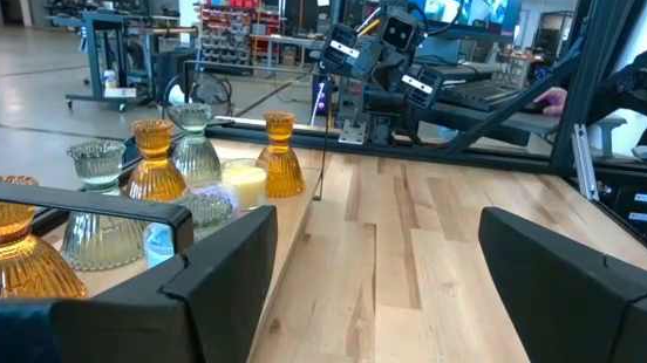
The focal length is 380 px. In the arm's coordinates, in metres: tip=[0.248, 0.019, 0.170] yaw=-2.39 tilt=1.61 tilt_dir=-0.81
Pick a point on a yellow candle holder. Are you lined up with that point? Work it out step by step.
Yellow candle holder: at (19, 269)
Spot straight below the gripper: below the image
Offset right in the image ≈ -0.196 m
Offset up in the image ≈ 0.090 m
Image right, in the arm's axes = (cos(yaw), sin(yaw)) = (cos(-2.39), sin(-2.39)) = (-0.731, -0.683)
Image up, in the arm's axes = (-sin(yaw), cos(yaw)) = (0.683, -0.731)
Move = offset right × image right + offset up × image up = -0.196 × (-0.731, -0.683) + 0.090 × (0.683, -0.731) = (0.205, 0.068) m
Goal = tip + move = (0.248, 0.019) + (0.205, 0.068) = (0.453, 0.087) m
Distance to move = √(0.205² + 0.068²) = 0.216 m
Lined up (within 0.02 m)? 0.216 ≥ 0.02, so no
